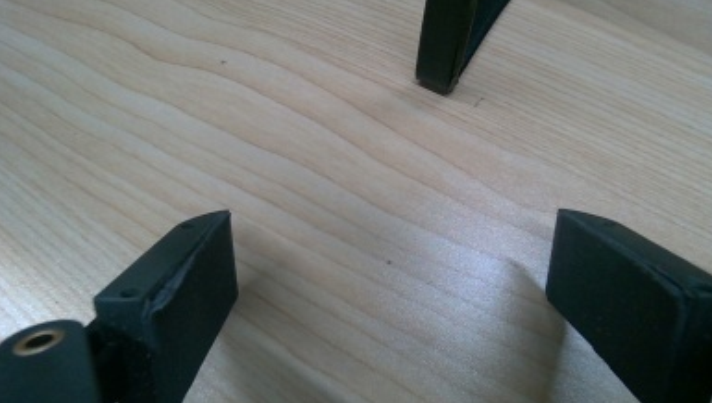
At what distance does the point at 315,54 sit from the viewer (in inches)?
4.69

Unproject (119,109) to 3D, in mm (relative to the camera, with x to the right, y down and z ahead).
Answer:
(-64, -25, 108)

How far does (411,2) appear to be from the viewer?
0.13m

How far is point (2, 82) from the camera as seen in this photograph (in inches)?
4.40

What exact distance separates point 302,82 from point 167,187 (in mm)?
46

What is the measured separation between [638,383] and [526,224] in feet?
0.13

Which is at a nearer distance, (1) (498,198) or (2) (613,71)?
(1) (498,198)

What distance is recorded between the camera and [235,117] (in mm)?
107

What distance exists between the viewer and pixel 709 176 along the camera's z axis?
101mm

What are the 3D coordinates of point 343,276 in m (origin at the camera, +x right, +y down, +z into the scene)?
(-0.003, 0.016, 0.087)

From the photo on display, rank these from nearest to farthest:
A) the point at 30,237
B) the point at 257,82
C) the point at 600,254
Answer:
1. the point at 600,254
2. the point at 30,237
3. the point at 257,82

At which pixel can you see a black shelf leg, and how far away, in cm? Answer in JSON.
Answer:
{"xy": [448, 37], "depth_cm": 9.6}

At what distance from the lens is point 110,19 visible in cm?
12.5

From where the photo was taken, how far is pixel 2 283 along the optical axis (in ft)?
0.28

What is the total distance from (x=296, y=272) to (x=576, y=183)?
7.1cm

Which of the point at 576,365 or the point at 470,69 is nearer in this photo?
the point at 576,365

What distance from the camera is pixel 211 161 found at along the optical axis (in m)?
0.10

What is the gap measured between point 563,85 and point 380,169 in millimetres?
61
